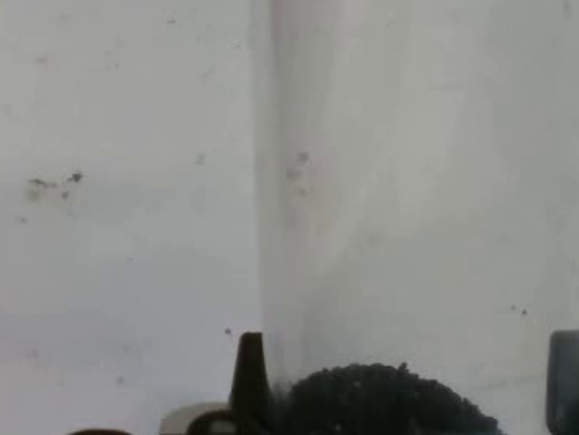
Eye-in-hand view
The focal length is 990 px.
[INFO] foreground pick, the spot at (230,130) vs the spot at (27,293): the spot at (27,293)
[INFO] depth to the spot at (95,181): 31 centimeters
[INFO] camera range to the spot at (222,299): 27 centimeters
